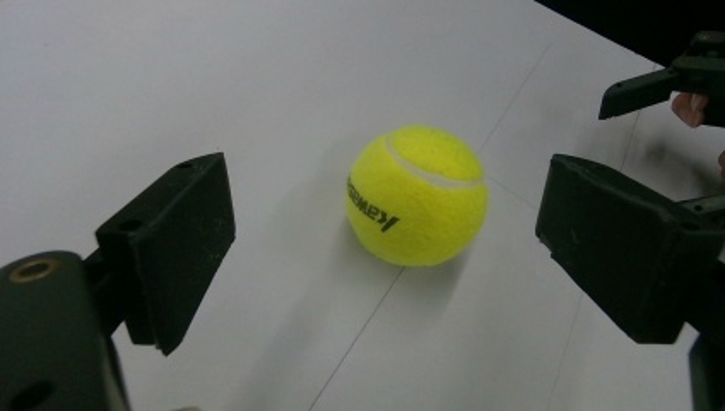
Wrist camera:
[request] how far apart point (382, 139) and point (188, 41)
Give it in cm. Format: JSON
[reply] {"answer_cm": 17.1}
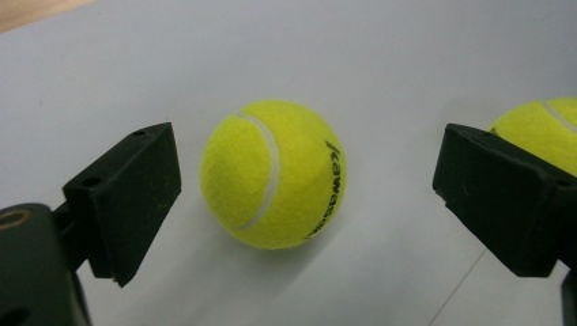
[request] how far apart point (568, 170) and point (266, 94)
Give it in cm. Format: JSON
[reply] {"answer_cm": 16.2}
